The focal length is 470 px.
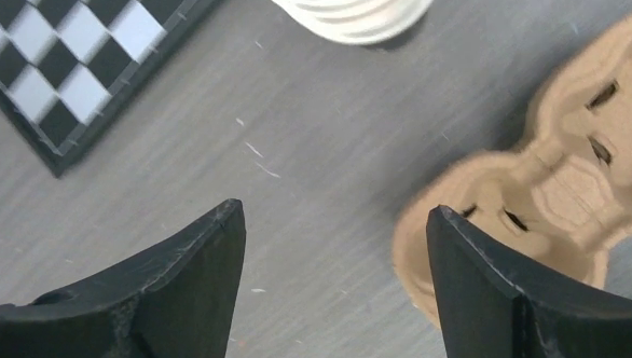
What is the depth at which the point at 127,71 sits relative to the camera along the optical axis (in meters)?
0.38

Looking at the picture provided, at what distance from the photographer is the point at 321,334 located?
37.4 centimetres

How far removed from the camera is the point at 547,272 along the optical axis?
91 millimetres

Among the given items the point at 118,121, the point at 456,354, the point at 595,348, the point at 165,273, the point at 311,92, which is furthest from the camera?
the point at 118,121

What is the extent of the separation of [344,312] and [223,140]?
167 mm

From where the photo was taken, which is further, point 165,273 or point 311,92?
point 311,92

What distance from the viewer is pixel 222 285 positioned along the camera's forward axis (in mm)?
126

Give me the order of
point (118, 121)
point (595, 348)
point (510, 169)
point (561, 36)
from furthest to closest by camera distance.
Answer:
point (118, 121), point (561, 36), point (510, 169), point (595, 348)

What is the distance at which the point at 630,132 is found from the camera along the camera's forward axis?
0.868 ft

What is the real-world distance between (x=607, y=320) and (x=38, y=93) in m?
0.45

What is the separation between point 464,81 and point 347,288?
0.588 ft

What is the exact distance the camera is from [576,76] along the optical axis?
235mm

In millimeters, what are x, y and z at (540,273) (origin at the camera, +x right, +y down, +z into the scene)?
(44, 19, 90)

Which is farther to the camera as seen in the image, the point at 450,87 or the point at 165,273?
the point at 450,87

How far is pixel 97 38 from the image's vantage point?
0.39 metres

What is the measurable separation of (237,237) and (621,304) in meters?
0.10

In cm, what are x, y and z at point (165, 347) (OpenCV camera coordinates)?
(-2.7, 3.0, 8.7)

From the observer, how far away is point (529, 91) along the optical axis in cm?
31.7

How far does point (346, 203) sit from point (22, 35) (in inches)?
12.24

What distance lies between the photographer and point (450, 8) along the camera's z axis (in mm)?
327

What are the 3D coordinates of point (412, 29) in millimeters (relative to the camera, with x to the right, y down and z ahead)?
(71, -110, 335)

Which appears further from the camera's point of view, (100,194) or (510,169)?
(100,194)

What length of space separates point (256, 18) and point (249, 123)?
83 millimetres
